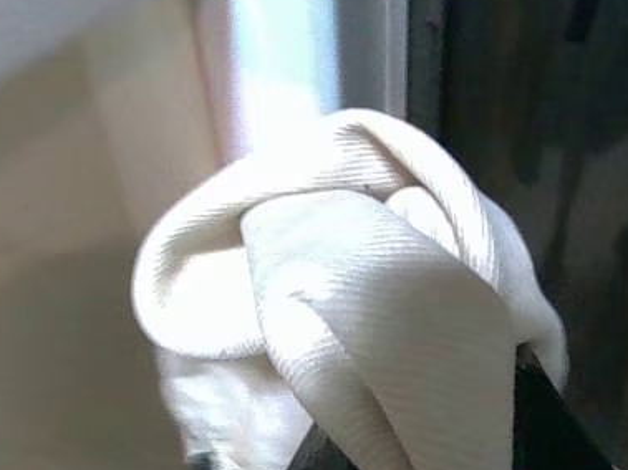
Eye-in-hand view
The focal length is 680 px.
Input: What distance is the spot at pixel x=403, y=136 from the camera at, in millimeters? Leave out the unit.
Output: 96
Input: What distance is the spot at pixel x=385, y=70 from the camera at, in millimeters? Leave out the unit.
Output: 524
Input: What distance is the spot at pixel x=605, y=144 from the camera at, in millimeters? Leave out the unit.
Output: 564
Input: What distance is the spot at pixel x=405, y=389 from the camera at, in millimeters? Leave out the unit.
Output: 61
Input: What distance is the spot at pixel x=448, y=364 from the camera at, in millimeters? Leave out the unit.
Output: 62
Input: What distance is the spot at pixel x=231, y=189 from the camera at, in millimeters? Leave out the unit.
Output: 105
